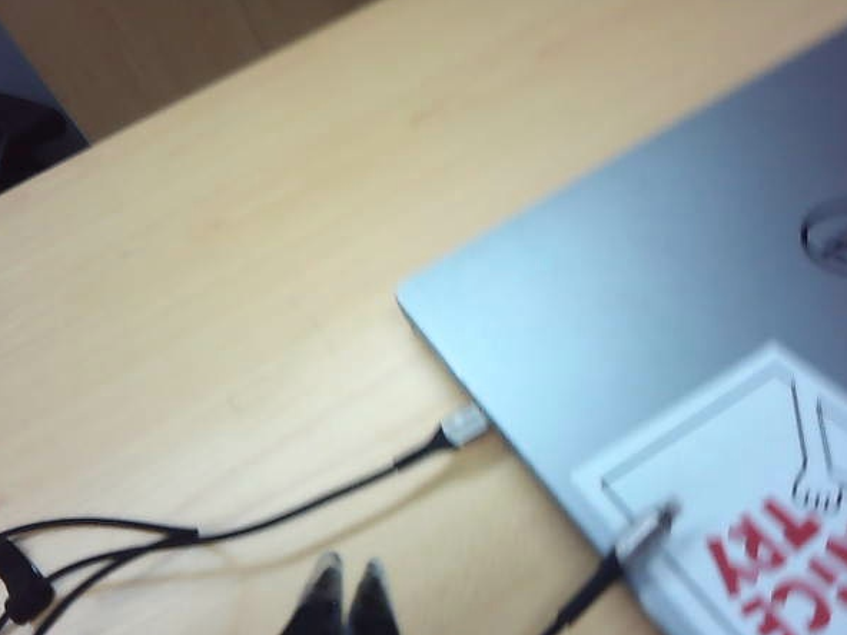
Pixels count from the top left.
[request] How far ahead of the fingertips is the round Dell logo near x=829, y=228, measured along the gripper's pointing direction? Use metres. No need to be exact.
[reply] Still 0.19 m.
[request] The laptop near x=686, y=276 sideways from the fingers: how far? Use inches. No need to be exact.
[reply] Best guess: 5 in to the right.
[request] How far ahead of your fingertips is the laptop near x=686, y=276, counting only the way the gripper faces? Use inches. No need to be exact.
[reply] Close to 7 in.
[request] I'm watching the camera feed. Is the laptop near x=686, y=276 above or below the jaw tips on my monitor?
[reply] The laptop near x=686, y=276 appears above the jaw tips in the image.
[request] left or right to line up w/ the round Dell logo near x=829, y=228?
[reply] Right, that's it.
